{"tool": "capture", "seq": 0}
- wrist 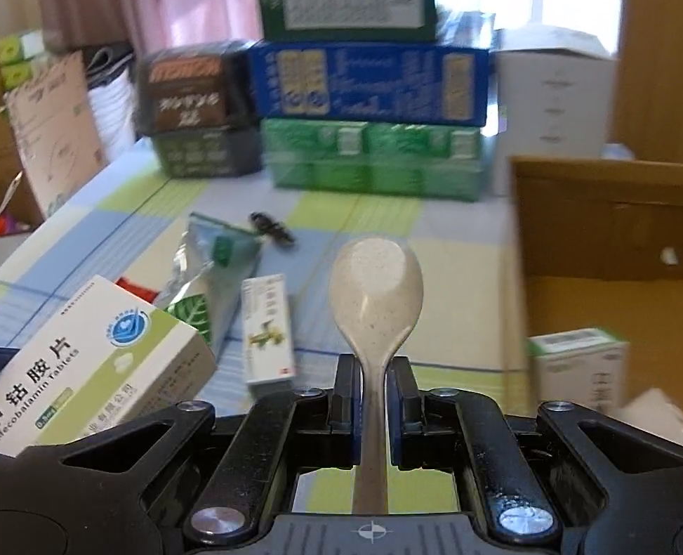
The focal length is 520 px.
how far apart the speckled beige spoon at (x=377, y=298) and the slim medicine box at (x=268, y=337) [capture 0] About 285 millimeters.
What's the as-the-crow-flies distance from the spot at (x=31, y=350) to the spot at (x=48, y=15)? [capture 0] About 2030 millimeters.
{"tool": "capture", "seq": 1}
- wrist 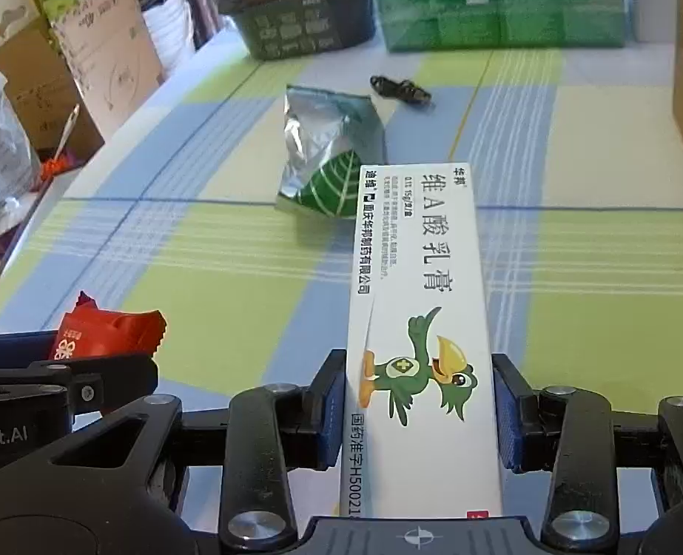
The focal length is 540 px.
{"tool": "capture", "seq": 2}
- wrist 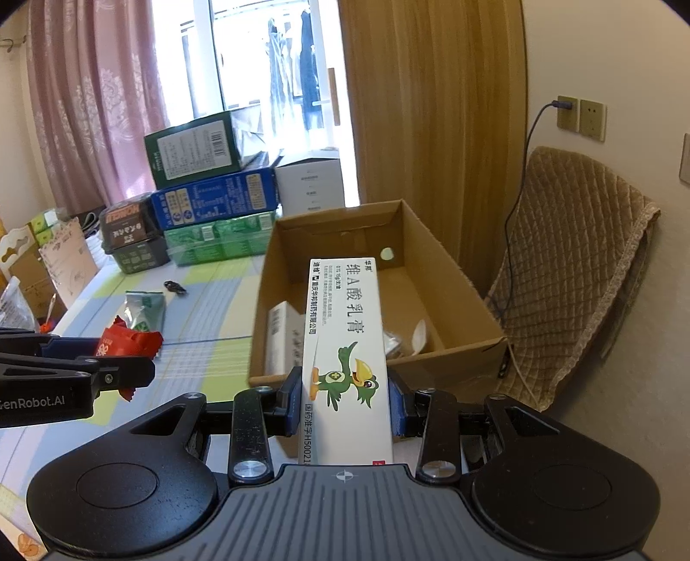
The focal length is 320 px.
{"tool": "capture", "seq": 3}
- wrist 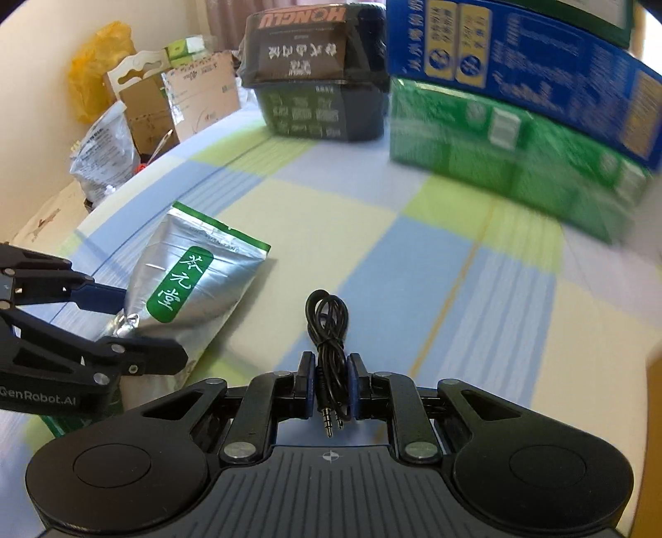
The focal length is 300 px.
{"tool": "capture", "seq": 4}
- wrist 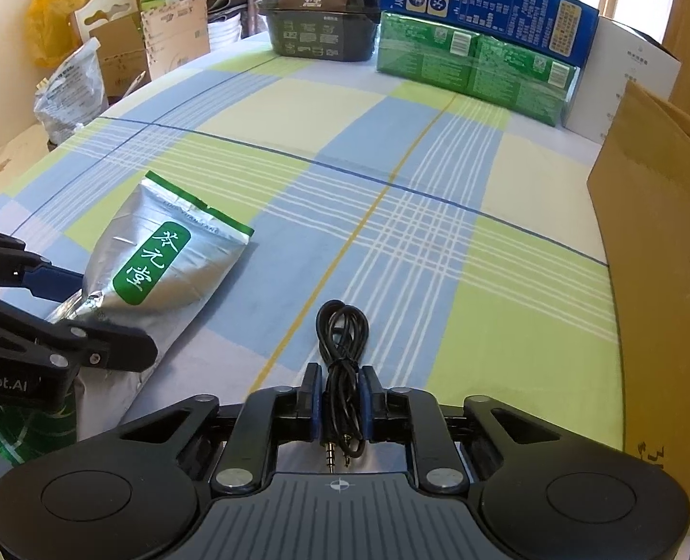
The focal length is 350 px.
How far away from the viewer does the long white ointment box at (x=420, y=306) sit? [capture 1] About 139 millimeters.
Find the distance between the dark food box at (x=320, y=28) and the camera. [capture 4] About 433 millimeters.
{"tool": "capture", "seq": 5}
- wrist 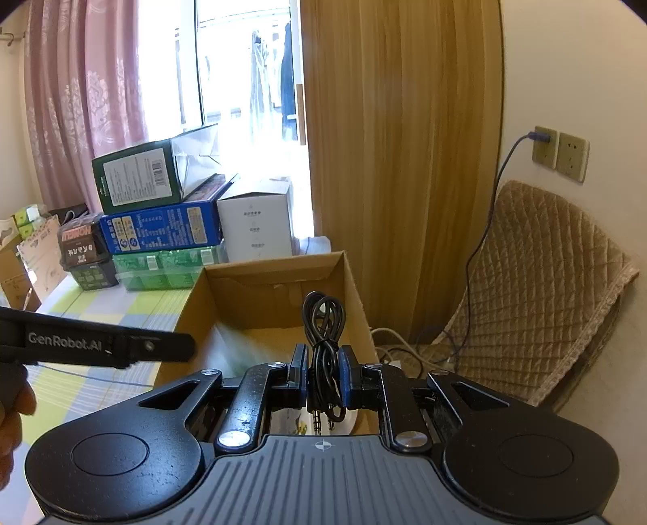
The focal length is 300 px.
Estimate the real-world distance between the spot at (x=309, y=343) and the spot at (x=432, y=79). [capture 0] About 302 millimeters.
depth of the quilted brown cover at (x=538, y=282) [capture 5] About 497 millimeters.
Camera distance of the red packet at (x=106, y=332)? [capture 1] About 206 millimeters.
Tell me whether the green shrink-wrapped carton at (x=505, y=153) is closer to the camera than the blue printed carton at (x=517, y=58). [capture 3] No.
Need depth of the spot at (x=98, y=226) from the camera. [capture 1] About 494 millimeters.
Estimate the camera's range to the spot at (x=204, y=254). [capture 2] About 665 millimeters.
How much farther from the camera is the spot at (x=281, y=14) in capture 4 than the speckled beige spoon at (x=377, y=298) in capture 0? 258 millimeters.
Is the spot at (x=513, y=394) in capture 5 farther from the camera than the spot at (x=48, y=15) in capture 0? No.
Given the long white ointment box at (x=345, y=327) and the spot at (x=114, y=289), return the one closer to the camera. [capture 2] The long white ointment box at (x=345, y=327).
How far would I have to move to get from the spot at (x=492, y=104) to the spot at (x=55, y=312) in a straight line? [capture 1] About 419 millimeters.
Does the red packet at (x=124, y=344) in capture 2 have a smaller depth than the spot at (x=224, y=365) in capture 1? Yes.
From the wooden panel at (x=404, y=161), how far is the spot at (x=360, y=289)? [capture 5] About 381 millimeters.
